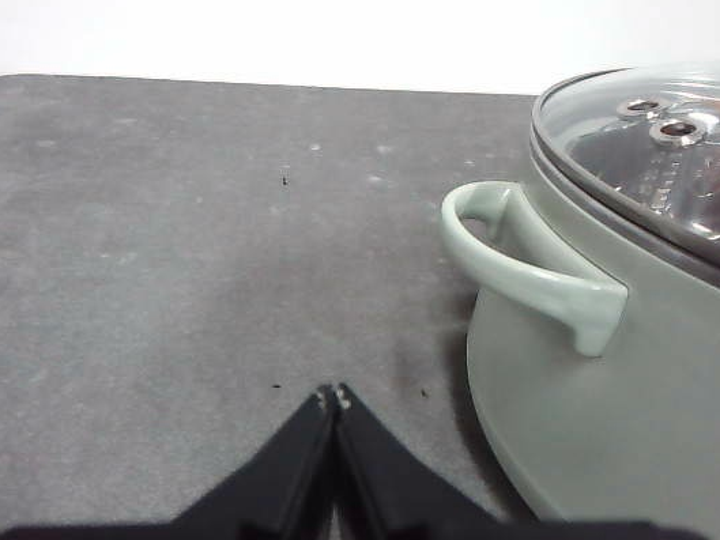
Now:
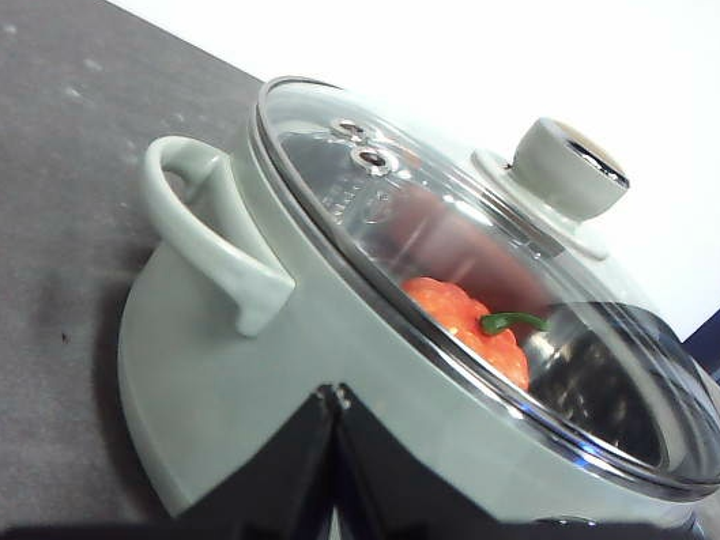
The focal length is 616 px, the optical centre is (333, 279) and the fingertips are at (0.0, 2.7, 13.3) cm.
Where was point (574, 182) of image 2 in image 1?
out of view
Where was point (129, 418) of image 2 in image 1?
[501, 458]
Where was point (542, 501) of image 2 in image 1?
out of view
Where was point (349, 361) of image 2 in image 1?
out of view
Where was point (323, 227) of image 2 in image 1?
[640, 222]
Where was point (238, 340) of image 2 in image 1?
[585, 362]
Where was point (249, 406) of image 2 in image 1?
[620, 428]
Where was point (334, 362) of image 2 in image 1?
[707, 365]
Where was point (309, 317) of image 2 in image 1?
[658, 321]
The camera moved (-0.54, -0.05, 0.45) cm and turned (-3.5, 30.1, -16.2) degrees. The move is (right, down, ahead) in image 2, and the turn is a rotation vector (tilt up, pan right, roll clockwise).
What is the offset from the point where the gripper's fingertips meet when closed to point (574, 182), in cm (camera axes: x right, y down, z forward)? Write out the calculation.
Match in image 1: out of view, so can't triangulate
Depth ≈ 23.5 cm
Right of the camera = (x − centre x) × depth / focal length = (574 − 333) × 23.5 / 616 = 9.2 cm
Down from the camera = (y − centre y) × depth / focal length = (182 − 279) × 23.5 / 616 = -3.7 cm
Offset = (right, down, depth) − fingertips = (9.2, -3.7, 23.5) − (0.0, 2.7, 13.3) = (9.2, -6.4, 10.2) cm
Would closing now pinch that exact spot? no
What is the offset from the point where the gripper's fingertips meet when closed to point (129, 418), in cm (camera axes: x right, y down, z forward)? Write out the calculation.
Match in image 1: (501, 458)
Lens distortion: small
With the camera's turn undone = (501, 458) rotated by (3.5, -30.1, 16.2) degrees = (122, 413)
Parallax in x = 122 − 129 = -7 px, too small to triangulate
Depth ≈ 23.7 cm
Right of the camera = (x − centre x) × depth / focal length = (129 − 333) × 23.7 / 616 = -7.8 cm
Down from the camera = (y − centre y) × depth / focal length = (418 − 279) × 23.7 / 616 = 5.3 cm
Offset = (right, down, depth) − fingertips = (-7.8, 5.3, 23.7) − (0.0, 2.7, 13.3) = (-7.8, 2.6, 10.4) cm
Would closing now pinch that exact spot? no
